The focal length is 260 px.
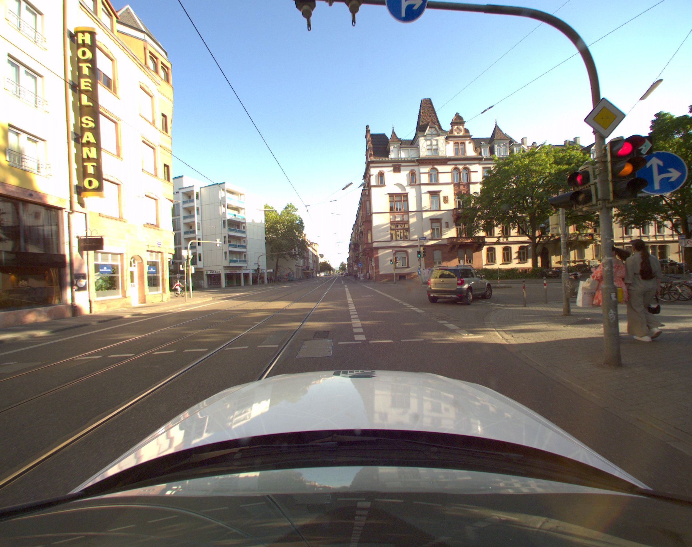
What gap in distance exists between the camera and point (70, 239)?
11929mm

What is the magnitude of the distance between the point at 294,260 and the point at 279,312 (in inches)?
2453

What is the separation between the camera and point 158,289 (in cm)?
1822

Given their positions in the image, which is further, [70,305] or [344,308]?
[70,305]

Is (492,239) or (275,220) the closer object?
(492,239)

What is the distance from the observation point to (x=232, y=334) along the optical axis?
691 centimetres

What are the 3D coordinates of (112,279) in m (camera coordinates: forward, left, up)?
(15.40, 14.19, -0.46)

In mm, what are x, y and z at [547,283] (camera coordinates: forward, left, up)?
(10484, -7981, -452)

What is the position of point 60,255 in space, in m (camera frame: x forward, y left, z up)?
(11.80, 13.22, 0.75)

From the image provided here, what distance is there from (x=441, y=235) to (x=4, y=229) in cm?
3773

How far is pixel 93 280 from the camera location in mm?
13096

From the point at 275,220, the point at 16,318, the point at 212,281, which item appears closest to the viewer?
the point at 16,318

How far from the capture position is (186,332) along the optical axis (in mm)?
7524

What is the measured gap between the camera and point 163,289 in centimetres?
1838

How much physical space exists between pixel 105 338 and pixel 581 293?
1168 cm

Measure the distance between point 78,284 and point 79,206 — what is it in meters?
3.68

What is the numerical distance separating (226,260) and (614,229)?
200 ft

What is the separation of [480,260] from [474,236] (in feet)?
12.1

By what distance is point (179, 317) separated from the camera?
11093 mm

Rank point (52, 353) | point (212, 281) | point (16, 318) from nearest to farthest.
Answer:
point (52, 353) < point (16, 318) < point (212, 281)

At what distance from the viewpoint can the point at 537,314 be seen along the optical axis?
782 centimetres

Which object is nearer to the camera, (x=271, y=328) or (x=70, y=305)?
(x=271, y=328)

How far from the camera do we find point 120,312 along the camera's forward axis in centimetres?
1324
